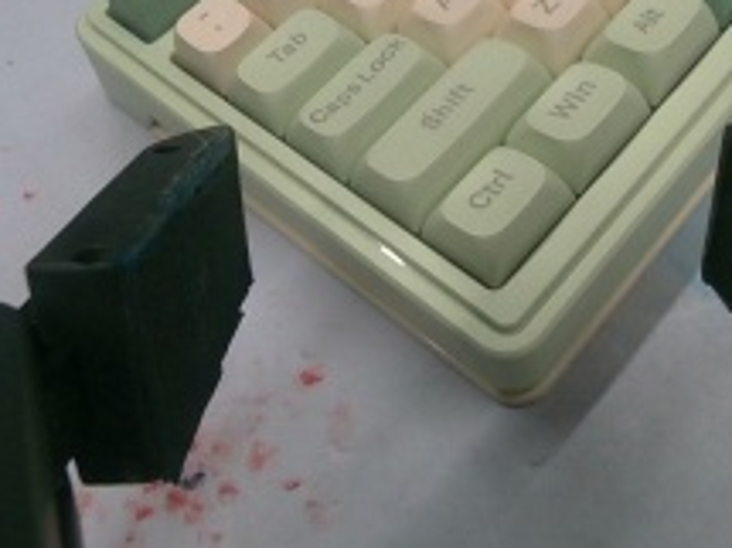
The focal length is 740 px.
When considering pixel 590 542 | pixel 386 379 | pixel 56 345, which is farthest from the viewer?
pixel 386 379

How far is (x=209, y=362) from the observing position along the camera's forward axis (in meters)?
0.095

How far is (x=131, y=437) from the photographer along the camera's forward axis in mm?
82

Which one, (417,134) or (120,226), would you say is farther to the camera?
(417,134)

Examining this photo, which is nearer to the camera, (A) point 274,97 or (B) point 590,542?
(B) point 590,542

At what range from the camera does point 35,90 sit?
223 mm

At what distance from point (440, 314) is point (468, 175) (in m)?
0.025

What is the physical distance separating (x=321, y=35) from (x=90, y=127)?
0.288 feet

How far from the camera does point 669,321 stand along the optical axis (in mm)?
134

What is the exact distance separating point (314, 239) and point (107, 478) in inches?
3.02

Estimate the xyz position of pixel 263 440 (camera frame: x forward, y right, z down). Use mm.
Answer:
(148, -19, 32)

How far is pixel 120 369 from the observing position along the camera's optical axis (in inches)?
3.11

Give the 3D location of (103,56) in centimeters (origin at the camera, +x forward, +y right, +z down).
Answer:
(17.6, -6.1, -5.1)

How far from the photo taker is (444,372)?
0.143 m

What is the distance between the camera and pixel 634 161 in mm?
127

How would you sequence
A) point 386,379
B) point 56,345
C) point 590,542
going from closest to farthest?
point 56,345 → point 590,542 → point 386,379

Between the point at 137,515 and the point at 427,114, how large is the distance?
94 mm

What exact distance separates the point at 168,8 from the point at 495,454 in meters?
0.121

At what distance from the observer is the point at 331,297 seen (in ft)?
0.521

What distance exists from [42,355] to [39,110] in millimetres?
162

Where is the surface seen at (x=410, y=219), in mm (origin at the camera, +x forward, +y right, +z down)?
(132, 8, -10)

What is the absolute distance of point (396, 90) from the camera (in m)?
0.141

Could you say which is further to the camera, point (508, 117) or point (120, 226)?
point (508, 117)
